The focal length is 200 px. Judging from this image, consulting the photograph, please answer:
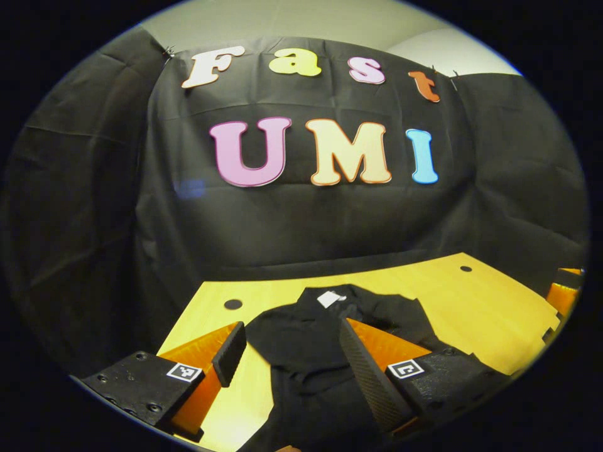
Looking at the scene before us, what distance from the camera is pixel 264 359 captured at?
0.938ft

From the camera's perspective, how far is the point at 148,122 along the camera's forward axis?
577mm

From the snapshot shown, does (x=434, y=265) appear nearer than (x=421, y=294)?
No

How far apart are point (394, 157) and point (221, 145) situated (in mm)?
689

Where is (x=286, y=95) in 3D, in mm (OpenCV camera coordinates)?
(-50, -587, 630)

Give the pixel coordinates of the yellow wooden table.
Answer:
[480, 302]

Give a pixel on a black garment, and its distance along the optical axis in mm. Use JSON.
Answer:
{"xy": [323, 342], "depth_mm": 327}

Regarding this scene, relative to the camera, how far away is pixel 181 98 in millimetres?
587

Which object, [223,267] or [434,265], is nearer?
[434,265]

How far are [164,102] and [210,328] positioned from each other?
3.387 feet

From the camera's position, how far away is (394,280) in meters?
0.559

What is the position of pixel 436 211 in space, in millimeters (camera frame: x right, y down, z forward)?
(632, -76, 778)

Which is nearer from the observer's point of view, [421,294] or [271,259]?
[421,294]

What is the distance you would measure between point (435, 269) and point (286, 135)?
0.779 metres

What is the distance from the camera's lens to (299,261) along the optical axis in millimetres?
778

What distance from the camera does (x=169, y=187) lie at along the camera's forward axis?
0.669 m

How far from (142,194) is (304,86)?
2.757ft

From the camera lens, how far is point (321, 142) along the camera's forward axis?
0.676m

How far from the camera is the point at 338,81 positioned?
2.056ft

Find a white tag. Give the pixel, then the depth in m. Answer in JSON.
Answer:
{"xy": [329, 297], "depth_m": 0.498}
